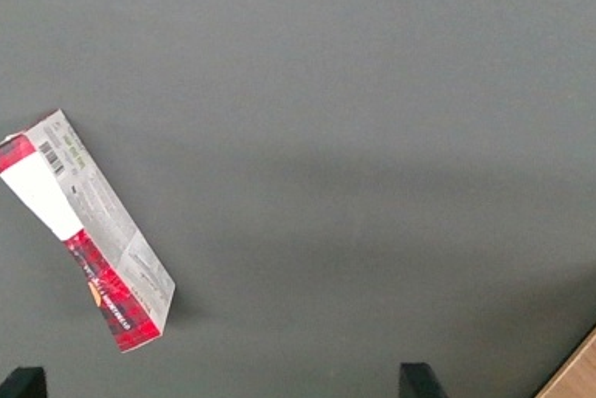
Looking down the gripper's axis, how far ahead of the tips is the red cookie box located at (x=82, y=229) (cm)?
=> 33.3 centimeters
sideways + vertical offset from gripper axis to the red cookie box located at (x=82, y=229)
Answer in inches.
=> 5.3 inches to the left, then 1.8 inches down
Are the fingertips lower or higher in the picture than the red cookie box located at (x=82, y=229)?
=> lower
